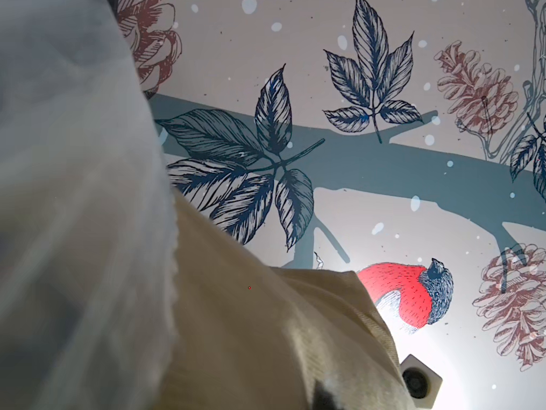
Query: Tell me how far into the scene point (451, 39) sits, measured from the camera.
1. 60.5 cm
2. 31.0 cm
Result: 1
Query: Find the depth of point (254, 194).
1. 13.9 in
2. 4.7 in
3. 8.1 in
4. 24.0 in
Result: 4
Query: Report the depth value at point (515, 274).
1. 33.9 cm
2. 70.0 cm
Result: 2
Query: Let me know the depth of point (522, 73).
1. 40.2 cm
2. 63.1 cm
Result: 2
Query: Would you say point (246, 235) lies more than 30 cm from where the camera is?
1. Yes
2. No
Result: 1
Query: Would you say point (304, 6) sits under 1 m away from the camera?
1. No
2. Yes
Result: 2
